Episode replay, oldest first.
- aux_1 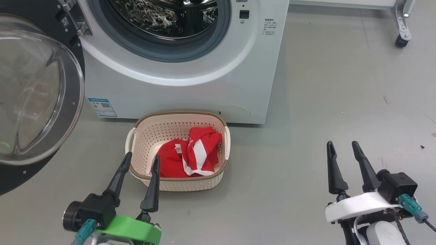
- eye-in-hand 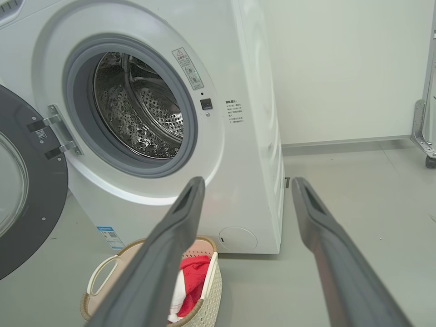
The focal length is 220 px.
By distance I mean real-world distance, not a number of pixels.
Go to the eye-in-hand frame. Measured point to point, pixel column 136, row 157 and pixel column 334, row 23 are 0.817 metres apart.
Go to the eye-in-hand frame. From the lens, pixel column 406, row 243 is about 0.548 metres away.
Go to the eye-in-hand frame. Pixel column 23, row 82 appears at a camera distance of 0.545 metres.
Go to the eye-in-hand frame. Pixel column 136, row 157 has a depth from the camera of 0.654 metres.
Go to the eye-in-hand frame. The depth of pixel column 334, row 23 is 0.778 metres.
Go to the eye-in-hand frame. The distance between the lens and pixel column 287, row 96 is 0.962 metres.
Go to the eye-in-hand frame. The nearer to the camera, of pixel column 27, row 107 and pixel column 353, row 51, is pixel column 27, row 107.
